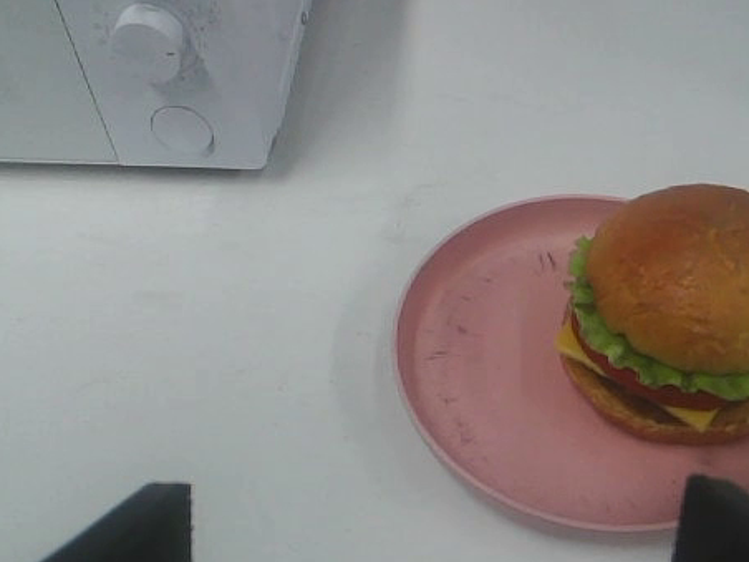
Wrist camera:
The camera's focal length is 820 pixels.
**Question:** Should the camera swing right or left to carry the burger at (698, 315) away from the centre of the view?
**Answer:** left

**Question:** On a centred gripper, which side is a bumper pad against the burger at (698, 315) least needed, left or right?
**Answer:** left

